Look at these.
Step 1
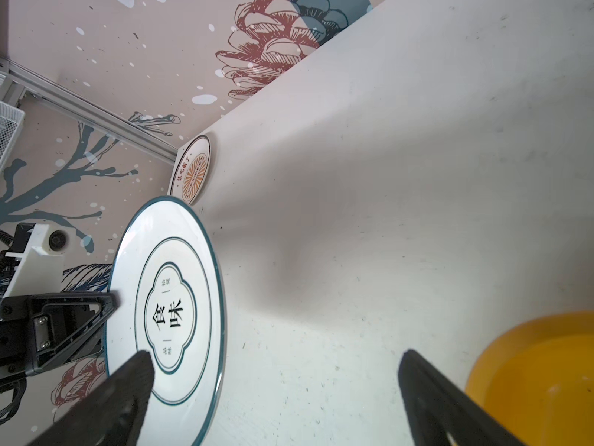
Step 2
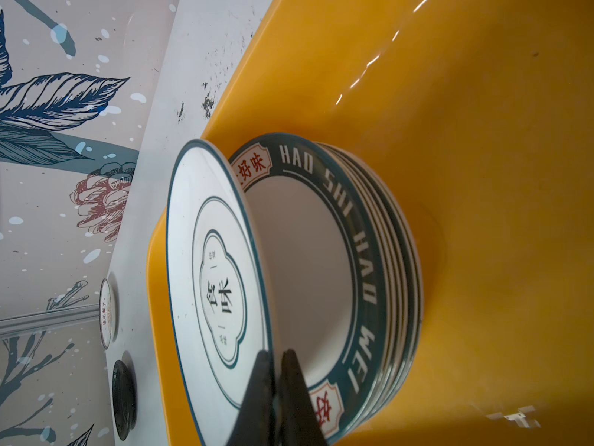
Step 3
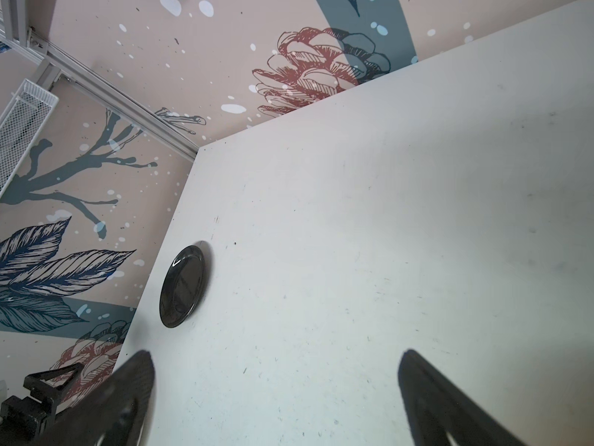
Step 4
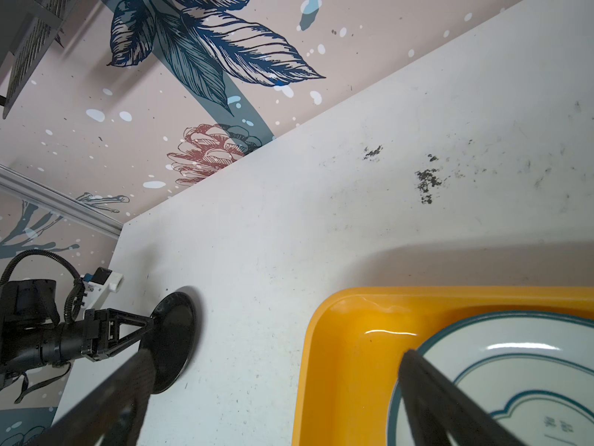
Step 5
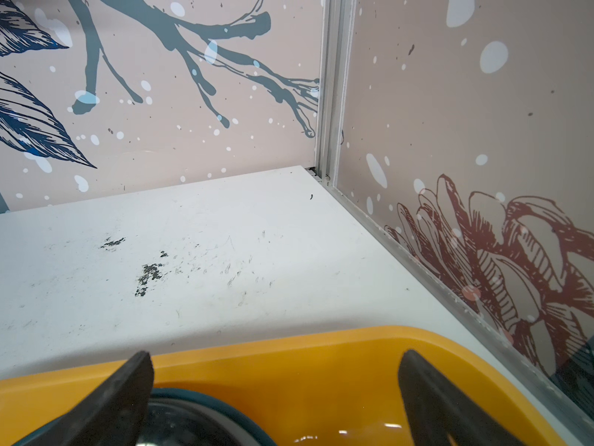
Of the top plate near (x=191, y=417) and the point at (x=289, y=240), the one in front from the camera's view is the top plate near (x=191, y=417).
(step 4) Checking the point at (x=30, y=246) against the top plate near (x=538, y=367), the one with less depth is the top plate near (x=538, y=367).
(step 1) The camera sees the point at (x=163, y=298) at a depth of 191 mm.
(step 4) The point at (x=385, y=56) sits 426 mm from the camera.
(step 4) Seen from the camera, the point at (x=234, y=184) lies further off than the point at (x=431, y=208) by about 227 mm.
